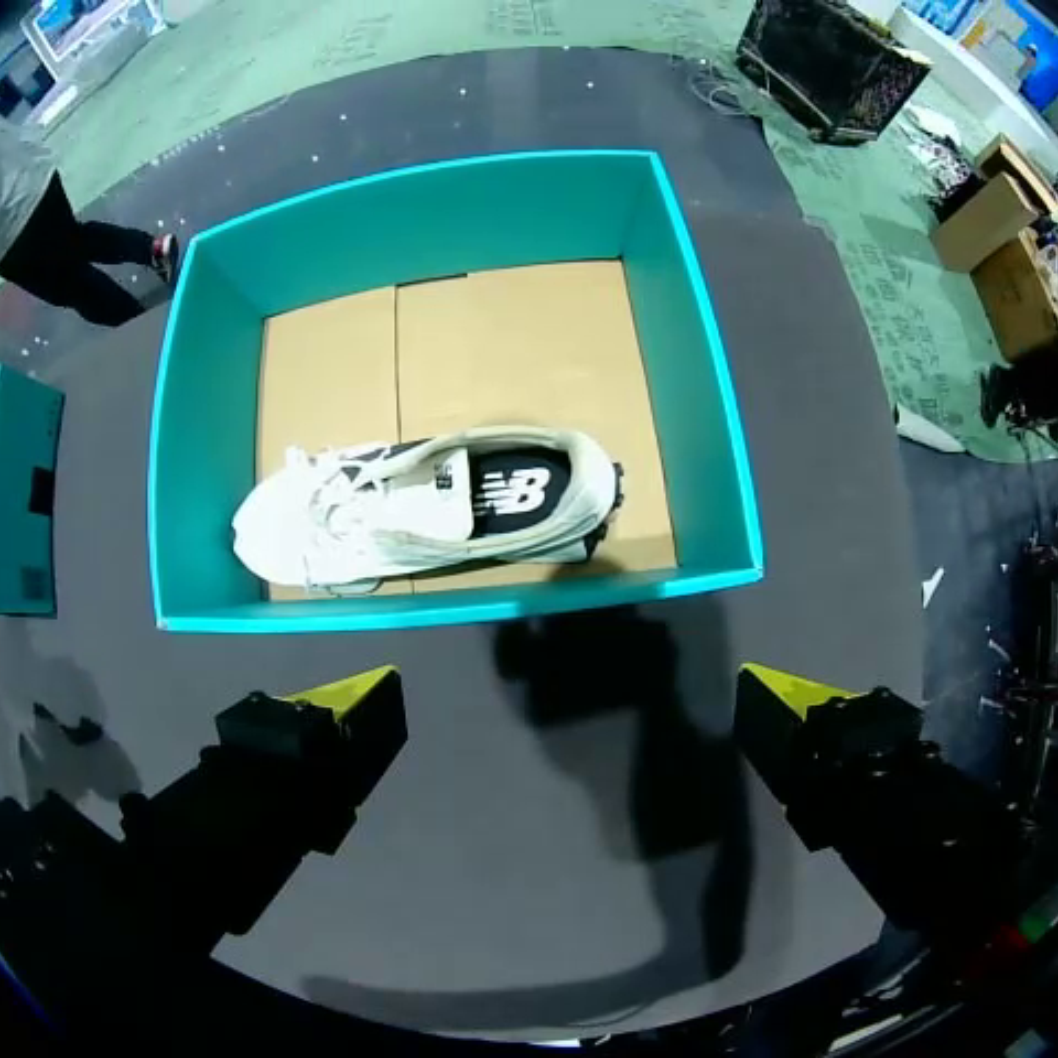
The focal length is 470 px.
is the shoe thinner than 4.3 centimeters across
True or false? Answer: False
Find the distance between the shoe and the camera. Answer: The depth is 26.9 centimeters.
